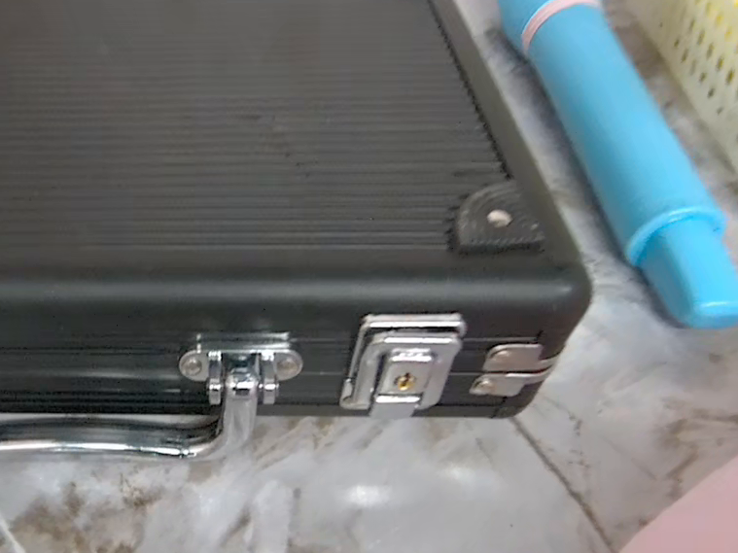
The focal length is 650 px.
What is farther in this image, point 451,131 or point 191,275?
point 451,131

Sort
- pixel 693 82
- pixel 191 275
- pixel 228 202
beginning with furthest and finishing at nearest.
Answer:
1. pixel 693 82
2. pixel 228 202
3. pixel 191 275

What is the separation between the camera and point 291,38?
256mm

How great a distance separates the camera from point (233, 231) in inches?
7.14

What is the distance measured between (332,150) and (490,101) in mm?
63

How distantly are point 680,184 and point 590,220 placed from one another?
0.03 m

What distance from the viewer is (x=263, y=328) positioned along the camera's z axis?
17.1 cm

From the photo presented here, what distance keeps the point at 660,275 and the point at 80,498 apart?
0.22 m

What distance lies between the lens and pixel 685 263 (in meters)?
0.27

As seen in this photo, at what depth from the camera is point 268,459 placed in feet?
0.67

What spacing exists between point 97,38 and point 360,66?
10.0 cm

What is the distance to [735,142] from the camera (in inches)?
13.37

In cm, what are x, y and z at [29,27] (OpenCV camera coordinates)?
(-13.3, -9.3, 23.7)

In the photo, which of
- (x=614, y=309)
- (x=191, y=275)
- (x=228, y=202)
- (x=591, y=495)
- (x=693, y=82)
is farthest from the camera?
(x=693, y=82)

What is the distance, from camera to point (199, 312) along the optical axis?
0.17 meters

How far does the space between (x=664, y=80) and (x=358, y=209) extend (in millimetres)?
260

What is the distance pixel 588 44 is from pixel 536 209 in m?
0.16

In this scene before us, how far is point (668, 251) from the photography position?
273 millimetres

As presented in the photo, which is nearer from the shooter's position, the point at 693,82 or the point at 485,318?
the point at 485,318

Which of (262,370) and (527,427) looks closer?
(262,370)

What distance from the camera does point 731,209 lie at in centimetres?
33.4

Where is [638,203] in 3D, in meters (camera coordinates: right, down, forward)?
(0.094, -0.025, 0.283)

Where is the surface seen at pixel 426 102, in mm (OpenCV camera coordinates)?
(17, -55, 239)
